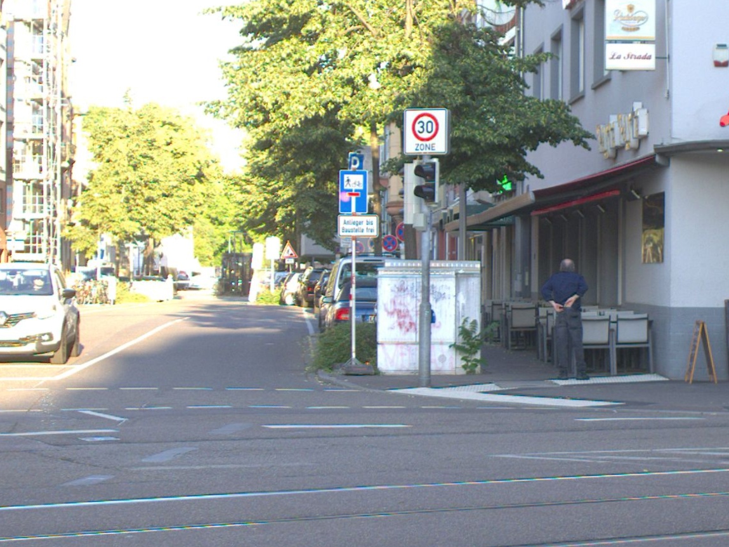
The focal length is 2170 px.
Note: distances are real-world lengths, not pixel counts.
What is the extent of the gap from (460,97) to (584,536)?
2076cm

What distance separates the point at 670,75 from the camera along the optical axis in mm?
30248

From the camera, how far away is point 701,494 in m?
14.4

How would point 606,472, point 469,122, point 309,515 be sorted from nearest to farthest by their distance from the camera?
point 309,515 < point 606,472 < point 469,122

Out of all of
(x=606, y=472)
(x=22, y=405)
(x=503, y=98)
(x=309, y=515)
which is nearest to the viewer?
(x=309, y=515)

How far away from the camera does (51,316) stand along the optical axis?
109 ft

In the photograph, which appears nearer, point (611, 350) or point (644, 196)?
point (611, 350)

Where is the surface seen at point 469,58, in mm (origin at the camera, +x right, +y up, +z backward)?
(1643, 3343, -33947)

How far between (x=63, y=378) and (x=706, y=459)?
45.1ft

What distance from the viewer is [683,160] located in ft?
98.9

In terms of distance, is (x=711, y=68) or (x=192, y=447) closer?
(x=192, y=447)

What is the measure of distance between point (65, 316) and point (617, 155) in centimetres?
1034

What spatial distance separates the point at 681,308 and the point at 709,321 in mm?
1043

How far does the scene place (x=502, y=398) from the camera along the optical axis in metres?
27.3

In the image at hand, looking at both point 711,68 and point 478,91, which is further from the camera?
point 478,91

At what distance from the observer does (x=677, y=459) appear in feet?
56.6

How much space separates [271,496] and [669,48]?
17372 mm

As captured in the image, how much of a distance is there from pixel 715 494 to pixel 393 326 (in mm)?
20084

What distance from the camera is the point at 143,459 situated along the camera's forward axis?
54.9 feet

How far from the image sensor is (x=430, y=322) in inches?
1237

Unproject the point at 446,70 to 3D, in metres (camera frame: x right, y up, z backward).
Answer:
(1.24, 3.04, -32.73)

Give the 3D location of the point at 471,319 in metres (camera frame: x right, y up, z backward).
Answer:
(1.55, -0.67, -31.45)

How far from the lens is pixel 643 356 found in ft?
113
